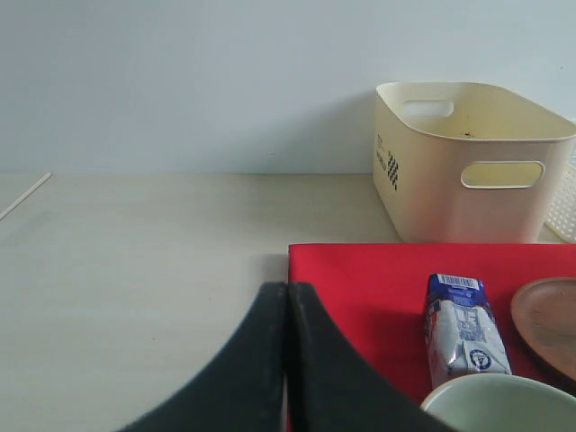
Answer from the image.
**Could you tell me how far apart the spot at column 259, row 103 and the spot at column 116, row 302 really are? Give it in centimetres. Round it.**
Roughly 34 cm.

**whats closer to the camera the spot at column 337, row 149 or the spot at column 116, row 302**
Looks like the spot at column 116, row 302.

**Along the viewing direction, how far away is the spot at column 243, row 108? Give it in centimetres. Round it.**
Looks like 64 cm.

**Let me know the depth of the spot at column 111, row 98. Give it in centimetres. Round it.**
It's about 64 cm away.

**i need the depth for the spot at column 549, row 94
Give it in centimetres. Round it.**
Around 63 cm.

**Roughly how far is the spot at column 243, row 108 from the spot at column 337, row 149 in the actual scene? Give it in centimetres. Round it.**
About 15 cm, straight-line.

